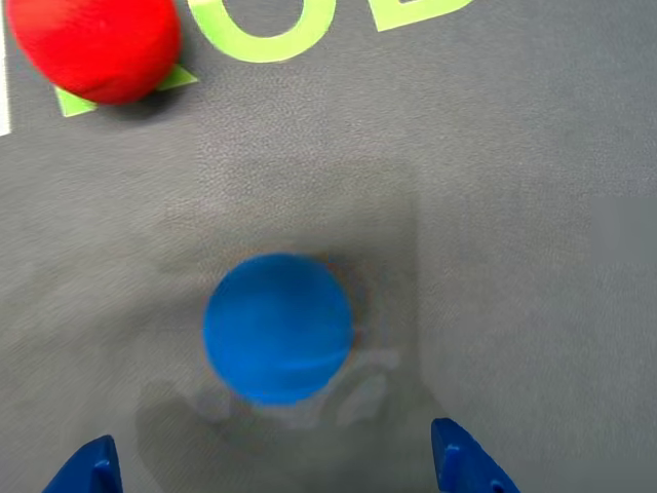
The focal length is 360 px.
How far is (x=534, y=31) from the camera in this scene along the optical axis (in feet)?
0.33

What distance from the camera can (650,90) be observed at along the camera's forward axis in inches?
4.06

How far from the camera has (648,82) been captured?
0.10m

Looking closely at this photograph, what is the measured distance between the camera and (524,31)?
0.10 meters

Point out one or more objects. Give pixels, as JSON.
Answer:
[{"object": "ball", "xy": [278, 329]}]
